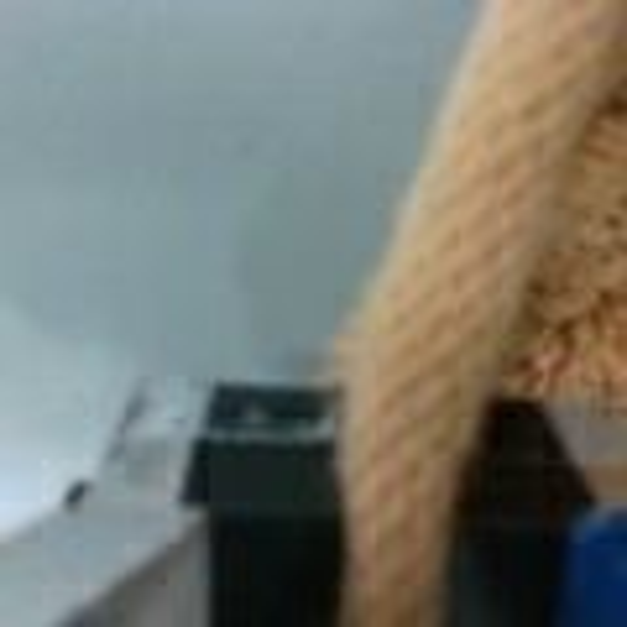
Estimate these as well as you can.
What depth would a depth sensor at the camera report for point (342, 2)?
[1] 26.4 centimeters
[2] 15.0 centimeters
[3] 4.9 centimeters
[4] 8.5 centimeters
3
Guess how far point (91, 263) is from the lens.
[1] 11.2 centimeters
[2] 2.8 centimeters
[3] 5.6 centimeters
3
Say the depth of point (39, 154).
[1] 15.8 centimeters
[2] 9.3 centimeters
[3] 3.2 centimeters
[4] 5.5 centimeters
4
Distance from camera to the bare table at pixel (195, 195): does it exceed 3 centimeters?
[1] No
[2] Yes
2
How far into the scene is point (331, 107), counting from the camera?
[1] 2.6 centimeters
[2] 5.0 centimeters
2
